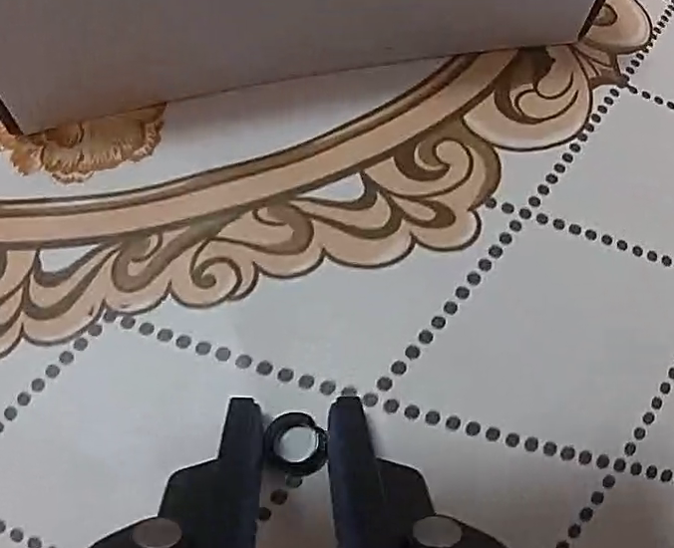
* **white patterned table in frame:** yes
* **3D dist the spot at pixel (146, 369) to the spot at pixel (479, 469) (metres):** 0.077
